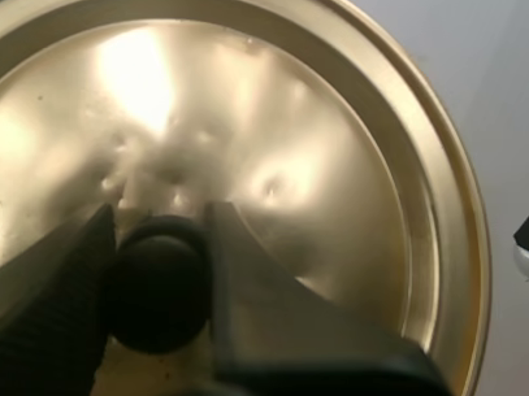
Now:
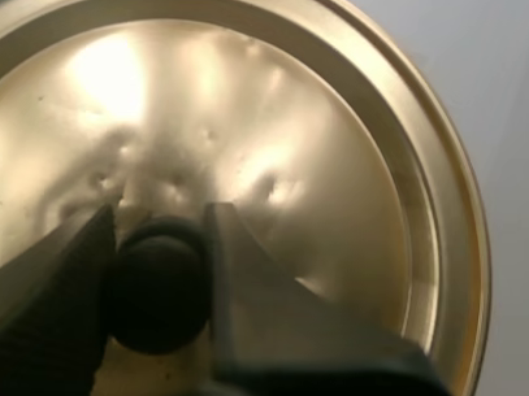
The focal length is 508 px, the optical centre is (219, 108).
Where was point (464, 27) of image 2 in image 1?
[432, 17]
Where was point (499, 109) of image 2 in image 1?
[456, 109]
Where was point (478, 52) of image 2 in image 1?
[443, 46]
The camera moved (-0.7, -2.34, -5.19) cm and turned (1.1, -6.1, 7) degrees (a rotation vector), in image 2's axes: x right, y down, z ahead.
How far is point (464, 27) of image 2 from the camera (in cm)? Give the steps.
Match in image 1: (432, 17)
Lens distortion: small
With the camera's turn undone = (432, 17) rotated by (-1.1, 6.1, -7) degrees = (485, -7)
Shift in y = -7 - 27 = -34 px
Pixels from centre = -7 - 108 = -115 px
Depth = (focal length * move down - pixels from centre * move ahead) / shift = (508 * (-2.34) - (-115) * (-5.19)) / (-34) = (-1188.72 - 596.85) / (-34) = -1785.57 / (-34) = 52.5 cm
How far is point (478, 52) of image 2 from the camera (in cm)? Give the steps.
Match in image 1: (443, 46)
Lens distortion: small
With the camera's turn undone = (443, 46) rotated by (-1.1, 6.1, -7) degrees = (501, 21)
Shift in y = 21 - 52 = -31 px
Pixels from centre = 21 - 108 = -87 px
Depth = (focal length * move down - pixels from centre * move ahead) / shift = (508 * (-2.34) - (-87) * (-5.19)) / (-31) = (-1188.72 - 451.53) / (-31) = -1640.25 / (-31) = 52.9 cm
